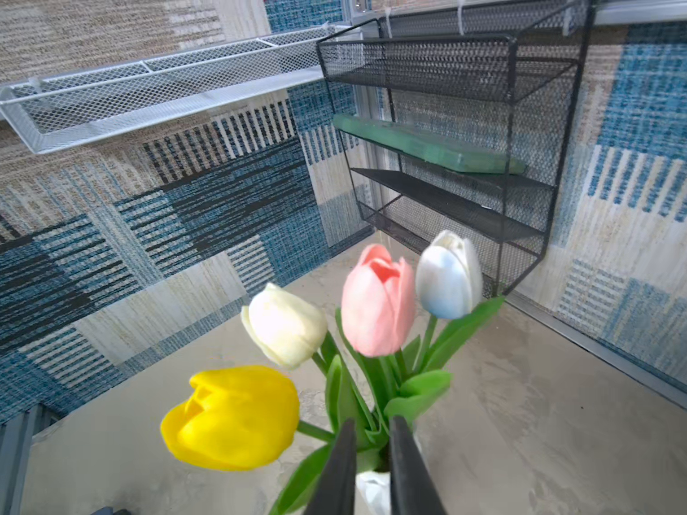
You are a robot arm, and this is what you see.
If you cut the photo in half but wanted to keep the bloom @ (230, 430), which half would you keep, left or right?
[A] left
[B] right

[A] left

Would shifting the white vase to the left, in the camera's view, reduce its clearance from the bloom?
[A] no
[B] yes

[B] yes

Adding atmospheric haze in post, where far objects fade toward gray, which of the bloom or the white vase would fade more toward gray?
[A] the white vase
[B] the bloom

[A] the white vase

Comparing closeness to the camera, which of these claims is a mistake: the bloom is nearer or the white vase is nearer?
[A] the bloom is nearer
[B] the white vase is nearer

[B] the white vase is nearer

